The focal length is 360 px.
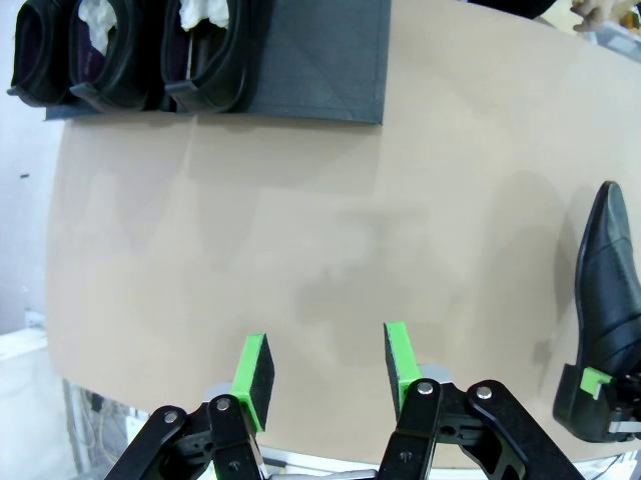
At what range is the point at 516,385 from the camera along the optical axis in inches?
14.76

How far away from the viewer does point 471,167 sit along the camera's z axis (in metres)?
0.378

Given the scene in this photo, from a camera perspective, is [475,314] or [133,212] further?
[133,212]

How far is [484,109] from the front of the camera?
1.228 ft

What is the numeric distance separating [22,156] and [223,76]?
1985 mm

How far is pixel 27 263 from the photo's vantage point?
145.8 cm

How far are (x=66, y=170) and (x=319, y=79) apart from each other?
39.0 centimetres

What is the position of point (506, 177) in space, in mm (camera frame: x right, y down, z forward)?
(210, -78, 374)

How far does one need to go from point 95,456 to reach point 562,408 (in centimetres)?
211.1

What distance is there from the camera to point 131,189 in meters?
0.420

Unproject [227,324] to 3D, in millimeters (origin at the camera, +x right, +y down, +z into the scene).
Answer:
(-110, 92, 409)

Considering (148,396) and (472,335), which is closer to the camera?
(472,335)

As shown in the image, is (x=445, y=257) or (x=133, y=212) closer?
(x=445, y=257)

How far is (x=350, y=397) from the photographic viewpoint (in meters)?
0.396

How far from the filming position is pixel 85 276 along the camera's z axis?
431mm

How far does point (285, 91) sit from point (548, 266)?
35.0 centimetres

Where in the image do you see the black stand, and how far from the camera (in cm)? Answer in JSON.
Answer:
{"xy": [321, 60], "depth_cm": 32.0}

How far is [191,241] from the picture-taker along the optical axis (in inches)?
16.23
